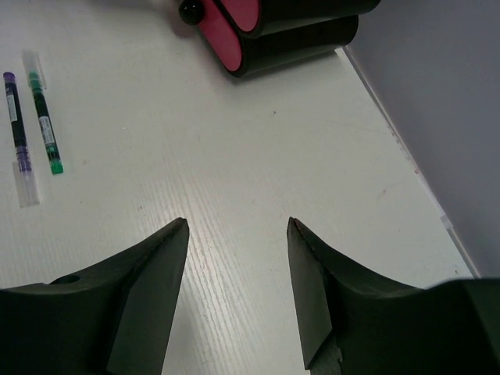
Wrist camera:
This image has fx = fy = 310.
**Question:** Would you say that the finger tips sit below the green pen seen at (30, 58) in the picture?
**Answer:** Yes.

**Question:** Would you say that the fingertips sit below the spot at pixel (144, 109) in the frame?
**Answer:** Yes.

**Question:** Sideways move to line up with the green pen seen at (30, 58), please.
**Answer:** I'd say 22.8 cm to the left.

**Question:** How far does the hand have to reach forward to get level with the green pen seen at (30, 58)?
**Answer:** About 22.8 cm.

